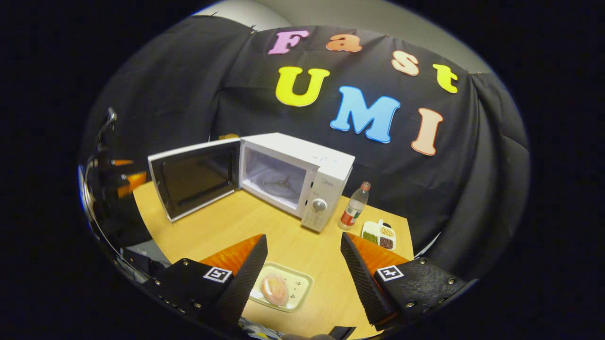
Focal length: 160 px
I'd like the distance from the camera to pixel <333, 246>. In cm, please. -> ~43.9 cm
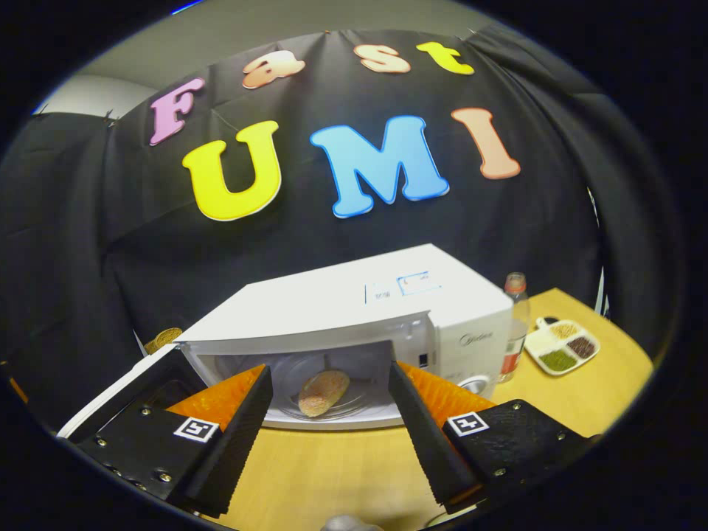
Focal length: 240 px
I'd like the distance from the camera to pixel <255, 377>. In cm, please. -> ~11.9 cm
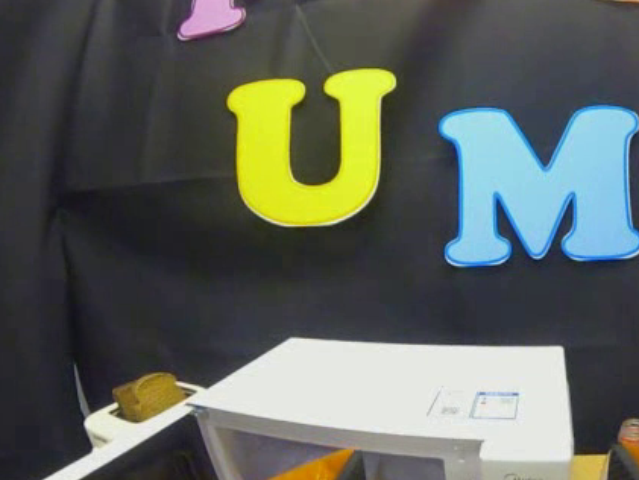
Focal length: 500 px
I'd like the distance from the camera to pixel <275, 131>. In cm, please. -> ~90.1 cm
